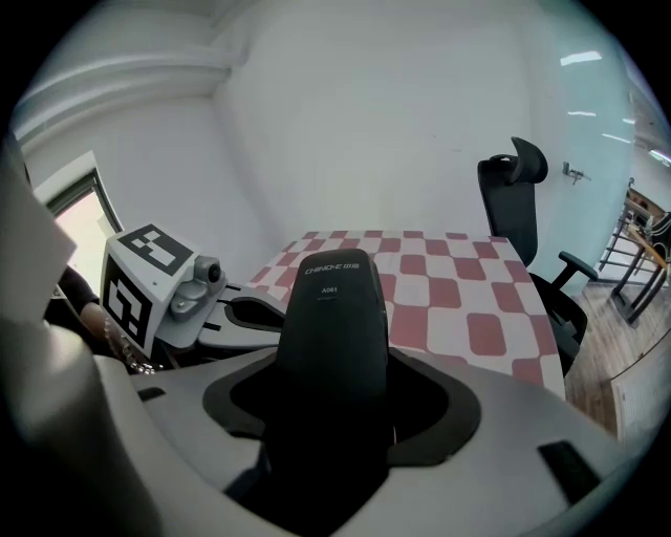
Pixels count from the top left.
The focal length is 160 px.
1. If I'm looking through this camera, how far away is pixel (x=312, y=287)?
10.0cm
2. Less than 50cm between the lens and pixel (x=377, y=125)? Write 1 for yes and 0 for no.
0
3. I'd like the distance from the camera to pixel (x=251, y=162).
106.1cm
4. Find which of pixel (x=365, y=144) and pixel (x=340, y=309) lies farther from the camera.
pixel (x=365, y=144)
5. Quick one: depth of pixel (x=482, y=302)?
24.7cm
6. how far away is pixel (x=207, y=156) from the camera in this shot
88.4cm
